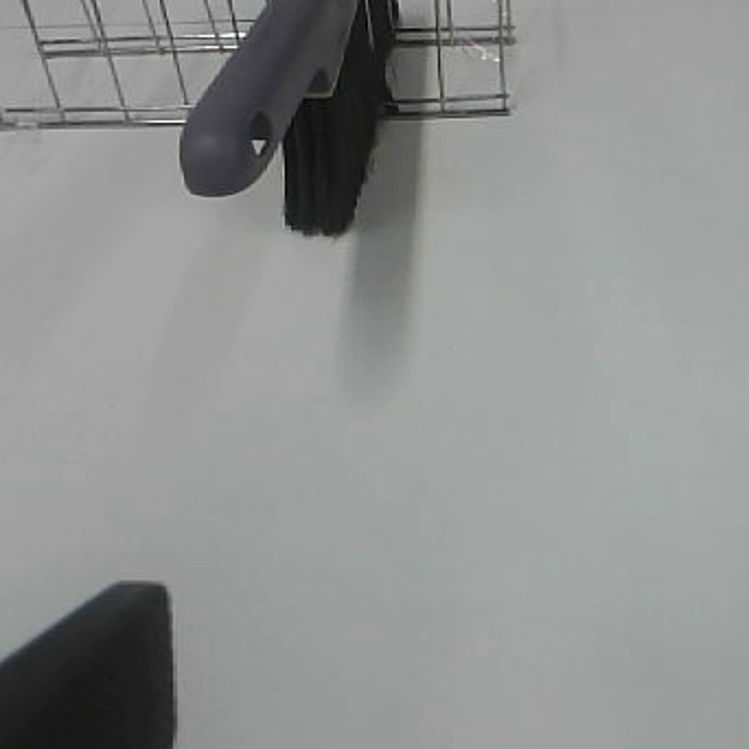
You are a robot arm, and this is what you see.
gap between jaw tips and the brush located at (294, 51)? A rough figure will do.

about 369 mm

